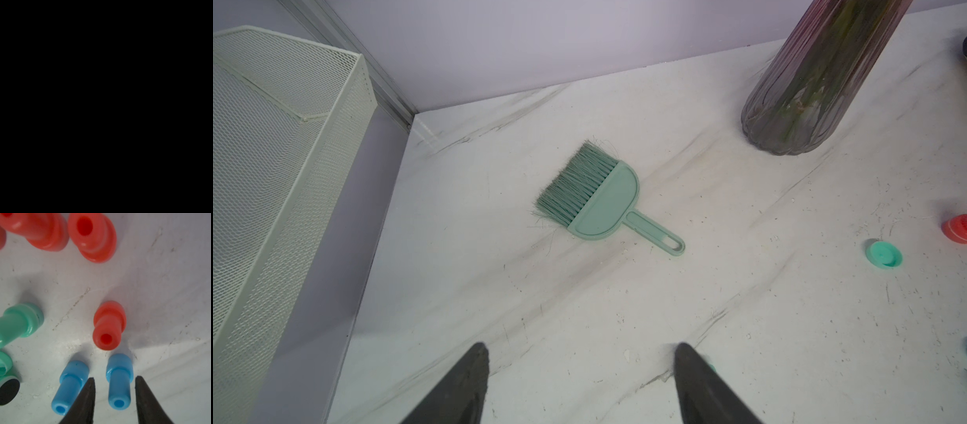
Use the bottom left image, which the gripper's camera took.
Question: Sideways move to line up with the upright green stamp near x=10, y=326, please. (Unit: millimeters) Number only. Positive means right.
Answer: -74

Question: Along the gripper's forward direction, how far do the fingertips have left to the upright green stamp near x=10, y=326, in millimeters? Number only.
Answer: 8

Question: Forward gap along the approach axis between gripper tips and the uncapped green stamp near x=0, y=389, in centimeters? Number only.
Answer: 1.2

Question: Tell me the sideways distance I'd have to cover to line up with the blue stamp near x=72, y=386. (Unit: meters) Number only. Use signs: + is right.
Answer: -0.038

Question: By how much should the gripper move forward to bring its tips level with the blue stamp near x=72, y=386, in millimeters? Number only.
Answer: 5

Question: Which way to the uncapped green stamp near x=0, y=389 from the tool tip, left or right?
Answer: left

